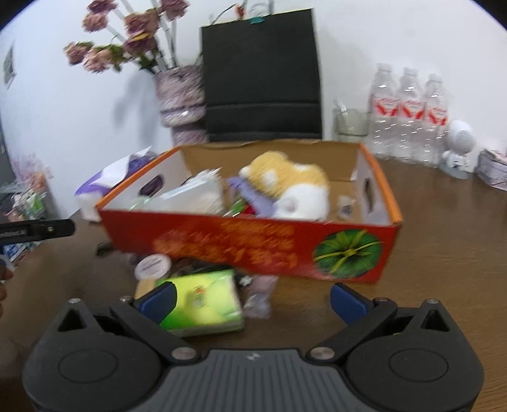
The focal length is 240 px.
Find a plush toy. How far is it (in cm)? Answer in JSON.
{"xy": [300, 188], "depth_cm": 25.8}
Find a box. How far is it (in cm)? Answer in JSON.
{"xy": [352, 251], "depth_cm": 18.5}
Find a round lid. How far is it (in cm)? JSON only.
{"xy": [154, 266], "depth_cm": 24.1}
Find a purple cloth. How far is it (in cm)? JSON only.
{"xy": [261, 203], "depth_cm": 26.3}
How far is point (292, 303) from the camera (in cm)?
20.1
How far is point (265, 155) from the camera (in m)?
0.295
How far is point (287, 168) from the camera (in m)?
0.280
